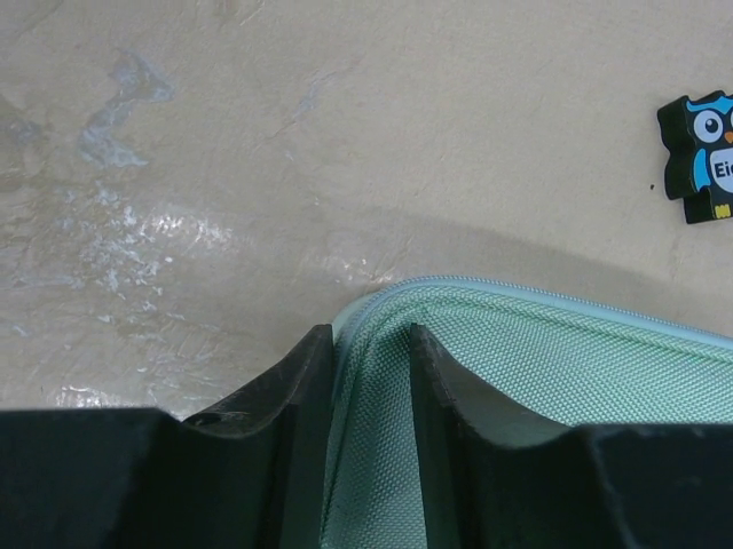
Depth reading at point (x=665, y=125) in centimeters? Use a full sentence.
Point (x=665, y=125) has a depth from the camera of 25.2 centimetres.
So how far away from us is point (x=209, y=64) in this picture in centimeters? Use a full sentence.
Seen from the camera, point (x=209, y=64) lies at a depth of 22.3 centimetres.
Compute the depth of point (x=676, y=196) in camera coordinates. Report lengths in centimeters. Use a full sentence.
Point (x=676, y=196) sits 25.1 centimetres from the camera.
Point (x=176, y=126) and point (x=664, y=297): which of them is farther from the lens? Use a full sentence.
Ranking point (x=176, y=126) and point (x=664, y=297) by depth, the farther comes out as point (x=664, y=297).
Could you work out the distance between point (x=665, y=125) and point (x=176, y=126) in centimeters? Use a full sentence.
Measured in 3D, the distance from point (x=665, y=125) to point (x=176, y=126) is 26.5 centimetres.
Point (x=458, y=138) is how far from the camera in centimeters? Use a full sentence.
As far as I can tell, point (x=458, y=138) is 24.0 centimetres from the camera.
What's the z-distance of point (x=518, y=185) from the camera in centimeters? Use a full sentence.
Along the camera's viewing axis, point (x=518, y=185) is 24.4 centimetres out.
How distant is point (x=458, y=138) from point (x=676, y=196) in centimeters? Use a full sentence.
The distance separating point (x=676, y=196) and point (x=458, y=138) is roughly 12.9 centimetres.
